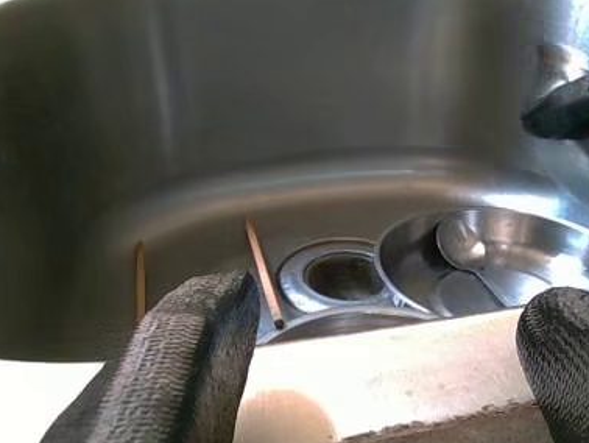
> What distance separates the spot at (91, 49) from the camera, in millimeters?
It's roughly 461 mm from the lens.
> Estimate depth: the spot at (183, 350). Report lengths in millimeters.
The spot at (183, 350) sits about 71 mm away.
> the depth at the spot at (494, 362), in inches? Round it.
Roughly 4 in.
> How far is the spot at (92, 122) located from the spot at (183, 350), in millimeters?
Looks like 425 mm.
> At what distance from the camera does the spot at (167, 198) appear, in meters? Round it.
It's about 0.53 m away.
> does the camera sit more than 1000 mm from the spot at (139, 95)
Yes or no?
No.
